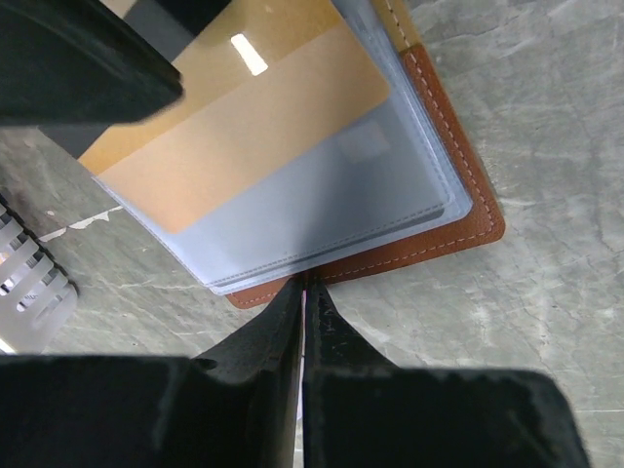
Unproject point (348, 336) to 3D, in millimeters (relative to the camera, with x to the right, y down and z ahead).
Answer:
(8, 22, 91)

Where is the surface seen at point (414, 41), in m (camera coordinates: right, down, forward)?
(0.023, -0.042, 0.091)

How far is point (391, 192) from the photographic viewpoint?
10.8 cm

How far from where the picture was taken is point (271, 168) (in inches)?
4.40

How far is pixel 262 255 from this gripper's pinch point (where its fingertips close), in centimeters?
2.4

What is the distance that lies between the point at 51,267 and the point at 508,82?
0.187 m

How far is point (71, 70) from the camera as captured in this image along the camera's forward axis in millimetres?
65

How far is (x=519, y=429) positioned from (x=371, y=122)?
79mm

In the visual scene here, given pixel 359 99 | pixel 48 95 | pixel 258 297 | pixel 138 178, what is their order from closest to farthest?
pixel 48 95 → pixel 359 99 → pixel 138 178 → pixel 258 297

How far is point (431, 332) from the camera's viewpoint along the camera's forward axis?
154 mm

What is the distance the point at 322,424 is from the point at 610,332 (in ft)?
0.463

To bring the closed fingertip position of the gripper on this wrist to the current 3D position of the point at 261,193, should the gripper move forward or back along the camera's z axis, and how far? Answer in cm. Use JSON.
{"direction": "back", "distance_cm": 3.2}

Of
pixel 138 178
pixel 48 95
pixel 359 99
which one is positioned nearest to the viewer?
pixel 48 95

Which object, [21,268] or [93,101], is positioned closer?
[93,101]

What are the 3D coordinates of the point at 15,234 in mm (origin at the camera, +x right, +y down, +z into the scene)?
(-118, 0, 169)

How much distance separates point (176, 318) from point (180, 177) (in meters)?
0.091

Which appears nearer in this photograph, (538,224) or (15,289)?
(538,224)

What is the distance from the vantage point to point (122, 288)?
0.611 ft

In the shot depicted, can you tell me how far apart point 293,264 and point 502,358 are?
87 mm

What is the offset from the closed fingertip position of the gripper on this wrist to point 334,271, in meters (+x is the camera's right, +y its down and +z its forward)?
(0.009, -0.006, -0.013)

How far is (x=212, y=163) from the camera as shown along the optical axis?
115mm

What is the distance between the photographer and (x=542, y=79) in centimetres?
9.3

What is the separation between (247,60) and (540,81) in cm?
6.6

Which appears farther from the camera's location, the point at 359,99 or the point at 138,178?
the point at 138,178

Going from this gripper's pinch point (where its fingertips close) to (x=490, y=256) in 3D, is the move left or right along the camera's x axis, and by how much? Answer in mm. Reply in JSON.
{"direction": "right", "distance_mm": 56}

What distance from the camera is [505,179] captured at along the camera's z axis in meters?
0.109

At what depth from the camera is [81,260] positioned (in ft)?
0.595
